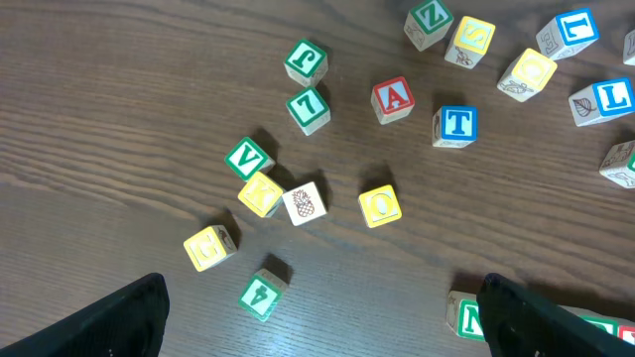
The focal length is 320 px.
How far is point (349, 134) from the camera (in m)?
0.315
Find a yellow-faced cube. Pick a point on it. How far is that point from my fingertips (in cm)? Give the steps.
Where the fingertips would meet: at (316, 293), depth ≈ 9.5 cm
Yellow-faced cube: at (378, 201), depth ≈ 27.5 cm
Ahead = object depth - fingertip depth = 27.5 - 9.5 = 18.0 cm
Right of the fingertips ≈ 5.1 cm
Down from the fingertips ≈ -1.4 cm
Total distance = sqrt(ahead^2 + right^2 + down^2) = sqrt(18.0^2 + 5.1^2 + (-1.4)^2) = 18.8 cm
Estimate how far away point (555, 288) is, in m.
0.284
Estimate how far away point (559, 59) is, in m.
0.308
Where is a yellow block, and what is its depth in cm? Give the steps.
Location: (474, 30)
Opposite edges: (458, 29), (491, 40)
Apparent size = sqrt((491 - 458)^2 + (40 - 29)^2) = 35 px
True size ≈ 3.0 cm
Depth = focal length * true size / apparent size = 320 * 3.0 / 35 = 27.4 cm
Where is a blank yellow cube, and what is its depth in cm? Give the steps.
Location: (210, 247)
Opposite edges: (201, 231), (218, 263)
Apparent size = sqrt((218 - 201)^2 + (263 - 231)^2) = 36 px
True size ≈ 3.1 cm
Depth = focal length * true size / apparent size = 320 * 3.1 / 36 = 27.6 cm
